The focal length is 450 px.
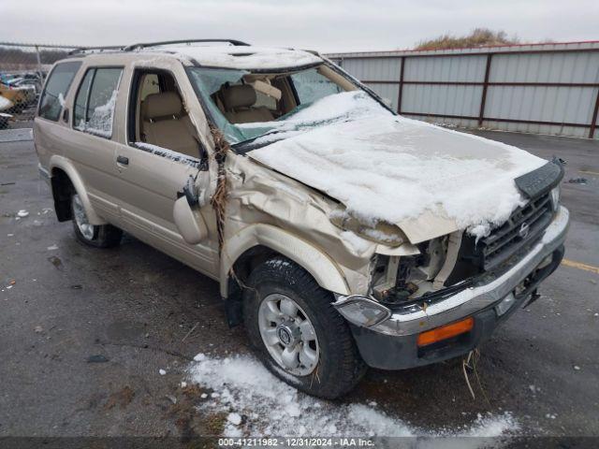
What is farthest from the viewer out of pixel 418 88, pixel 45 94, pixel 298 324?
pixel 418 88

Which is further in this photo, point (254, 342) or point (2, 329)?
point (2, 329)

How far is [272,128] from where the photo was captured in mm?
3031

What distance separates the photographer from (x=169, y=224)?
10.7 feet

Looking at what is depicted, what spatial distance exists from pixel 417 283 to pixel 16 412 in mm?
2336

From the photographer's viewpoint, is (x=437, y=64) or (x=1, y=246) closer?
(x=1, y=246)

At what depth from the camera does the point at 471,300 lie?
2123 mm

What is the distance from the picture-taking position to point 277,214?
92.0 inches

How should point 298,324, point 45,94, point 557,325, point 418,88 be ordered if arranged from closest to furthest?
point 298,324, point 557,325, point 45,94, point 418,88

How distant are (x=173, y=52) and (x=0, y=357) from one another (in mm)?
2426

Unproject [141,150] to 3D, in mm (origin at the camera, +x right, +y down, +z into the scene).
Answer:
(-1189, -561, 3367)

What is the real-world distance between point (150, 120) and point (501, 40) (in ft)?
99.0

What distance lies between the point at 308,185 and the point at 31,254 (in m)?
3.74

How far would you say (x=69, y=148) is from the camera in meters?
4.24

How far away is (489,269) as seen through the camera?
2.23 metres

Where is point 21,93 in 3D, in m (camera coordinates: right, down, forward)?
(-10.44, -4.95, 16.80)

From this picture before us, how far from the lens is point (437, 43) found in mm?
28453

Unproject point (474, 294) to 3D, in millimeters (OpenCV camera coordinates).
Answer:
(843, 335, 2146)

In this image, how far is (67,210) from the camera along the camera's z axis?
488 cm

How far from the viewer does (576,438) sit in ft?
7.57

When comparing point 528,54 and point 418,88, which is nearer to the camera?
point 528,54

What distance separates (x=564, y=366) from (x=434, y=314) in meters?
1.44

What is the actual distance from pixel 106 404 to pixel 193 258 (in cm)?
107
